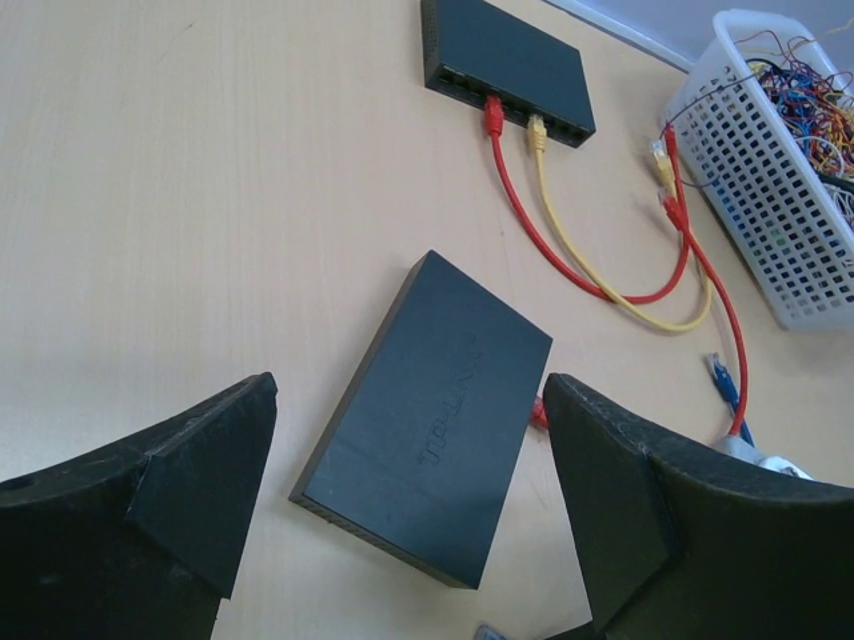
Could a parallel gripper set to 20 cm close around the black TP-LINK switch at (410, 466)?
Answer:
yes
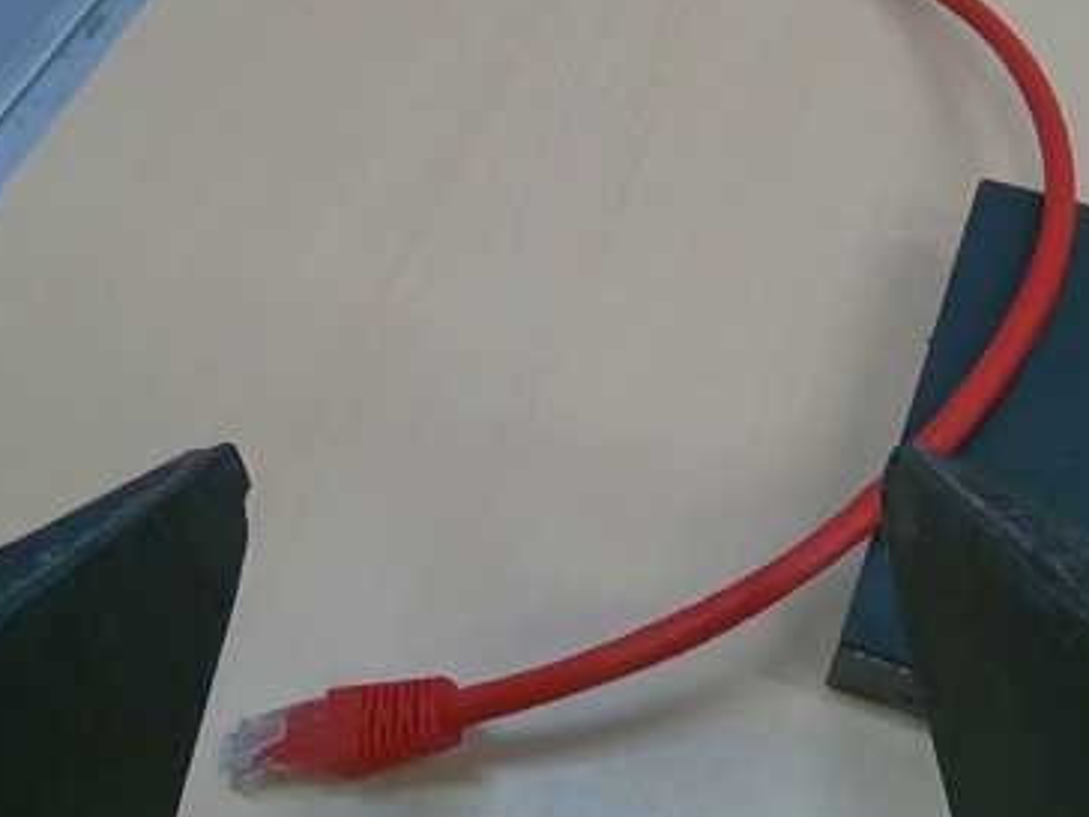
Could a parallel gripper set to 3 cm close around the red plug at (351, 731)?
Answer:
yes
